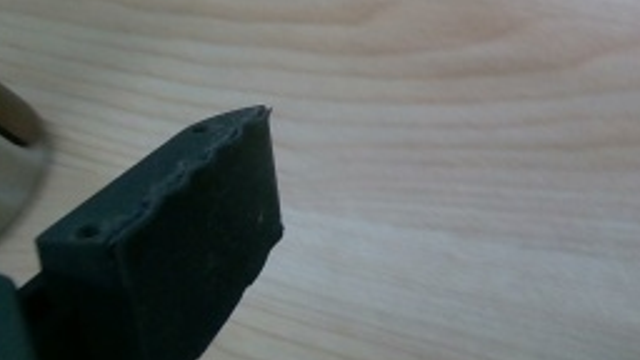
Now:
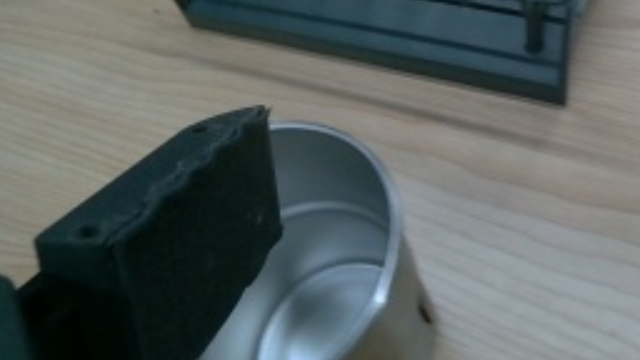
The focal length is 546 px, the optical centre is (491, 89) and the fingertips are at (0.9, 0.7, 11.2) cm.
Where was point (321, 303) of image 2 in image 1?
out of view
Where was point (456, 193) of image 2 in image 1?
[108, 30]
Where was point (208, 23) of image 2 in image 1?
out of view
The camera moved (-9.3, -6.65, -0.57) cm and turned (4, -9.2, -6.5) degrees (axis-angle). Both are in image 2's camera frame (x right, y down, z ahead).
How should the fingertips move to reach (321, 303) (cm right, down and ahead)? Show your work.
Same point in image 1: out of view, so can't triangulate
Depth by eye ≈ 19.3 cm
Right of the camera = (x - centre x) × depth / focal length = (321 - 491) × 19.3 / 546 = -6.0 cm
Down from the camera = (y - centre y) × depth / focal length = (303 - 89) × 19.3 / 546 = 7.6 cm
Offset = (right, down, depth) - fingertips = (-6.0, 7.6, 19.3) - (0.9, 0.7, 11.2) = (-6.9, 6.9, 8.1) cm
Between the fingers? no
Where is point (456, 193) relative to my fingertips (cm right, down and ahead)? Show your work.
Same point in image 1: (108, 30)
Lens distortion: small
Without the rotation = (108, 30) rotated by (-4, 9.2, 6.5) degrees = (234, 38)
Parallax in x = 234 - 456 = -222 px
Pixels from centre = 234 - 491 = -257 px
Depth = (focal length × move right - pixels from centre × move ahead) / parallax = (546 × (-9.3) - (-257) × (-0.57)) / (-222) = (-5077.8 - 146.49) / (-222) = -5224.29 / (-222) = 23.5 cm
Right of the camera = (x - centre x) × depth / focal length = (456 - 491) × 23.5 / 546 = -1.5 cm
Down from the camera = (y - centre y) × depth / focal length = (193 - 89) × 23.5 / 546 = 4.5 cm
Offset = (right, down, depth) - fingertips = (-1.5, 4.5, 23.5) - (0.9, 0.7, 11.2) = (-2.4, 3.8, 12.3) cm
Between the fingers? no
